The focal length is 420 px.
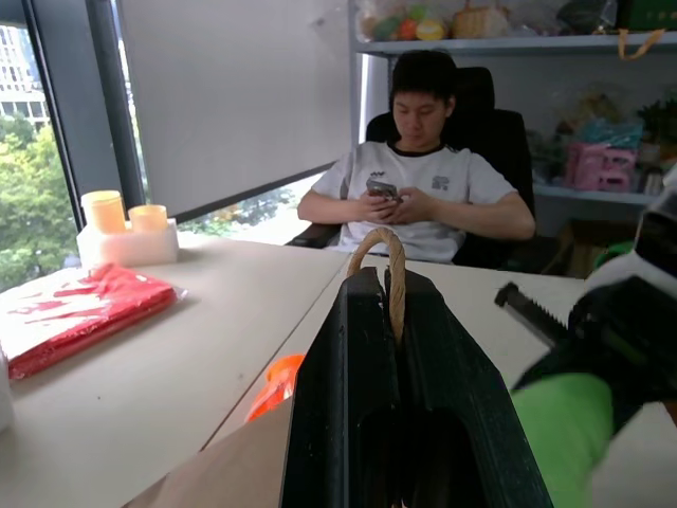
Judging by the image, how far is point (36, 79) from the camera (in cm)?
94.4

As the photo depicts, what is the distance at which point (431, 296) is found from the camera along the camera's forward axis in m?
0.08

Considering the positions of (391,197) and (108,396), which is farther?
(391,197)

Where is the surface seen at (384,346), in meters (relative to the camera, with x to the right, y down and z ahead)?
(0.007, 0.015, 0.066)

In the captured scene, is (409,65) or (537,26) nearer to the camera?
(409,65)

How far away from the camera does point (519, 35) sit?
1376 millimetres

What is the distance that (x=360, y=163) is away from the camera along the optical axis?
1.29 metres

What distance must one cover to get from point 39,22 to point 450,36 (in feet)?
3.96

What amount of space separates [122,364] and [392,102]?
98.1 cm

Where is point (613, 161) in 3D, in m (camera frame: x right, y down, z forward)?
(0.917, -0.308, 1.375)

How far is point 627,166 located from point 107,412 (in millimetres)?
1596

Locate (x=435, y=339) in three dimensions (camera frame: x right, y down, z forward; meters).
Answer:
(0.016, 0.014, 0.068)

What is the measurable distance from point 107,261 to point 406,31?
1.31 m

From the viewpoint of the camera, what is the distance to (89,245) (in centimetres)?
65.9

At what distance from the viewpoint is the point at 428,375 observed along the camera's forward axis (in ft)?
0.20

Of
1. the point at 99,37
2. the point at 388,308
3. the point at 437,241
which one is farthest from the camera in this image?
the point at 437,241

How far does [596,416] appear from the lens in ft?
0.54

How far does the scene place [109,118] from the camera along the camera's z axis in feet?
3.08

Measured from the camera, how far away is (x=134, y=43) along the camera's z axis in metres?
0.93

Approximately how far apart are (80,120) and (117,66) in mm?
155

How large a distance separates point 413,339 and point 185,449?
1.166ft

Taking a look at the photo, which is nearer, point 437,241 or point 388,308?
point 388,308

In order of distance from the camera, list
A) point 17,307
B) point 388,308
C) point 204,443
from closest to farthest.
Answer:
point 388,308, point 204,443, point 17,307
